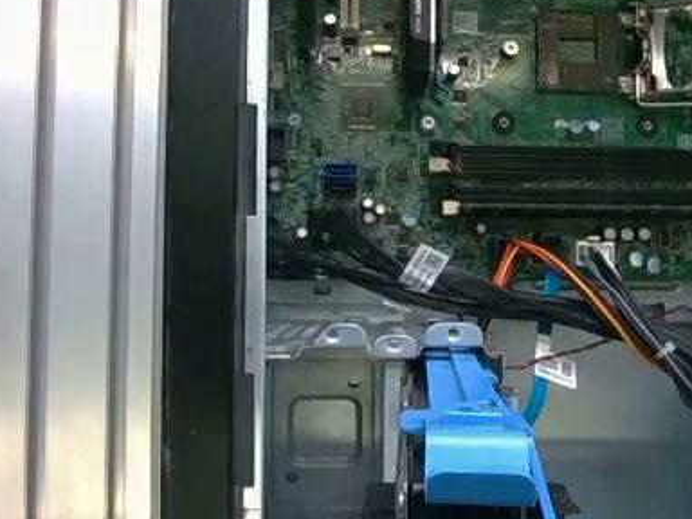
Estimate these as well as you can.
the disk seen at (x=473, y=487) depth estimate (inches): 4.5
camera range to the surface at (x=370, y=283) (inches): 11.8
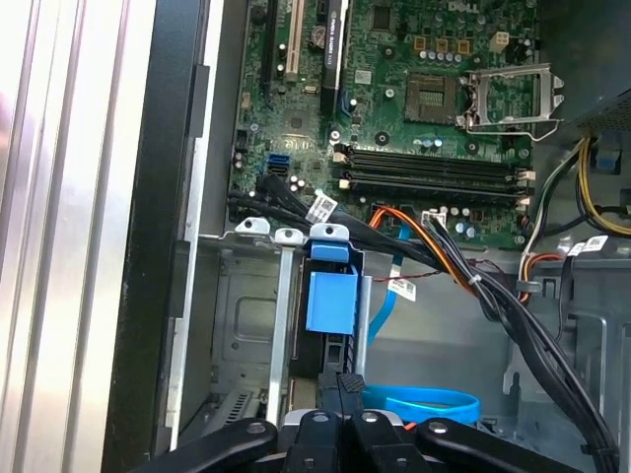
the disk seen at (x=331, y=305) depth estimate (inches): 6.7
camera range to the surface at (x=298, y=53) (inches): 12.3
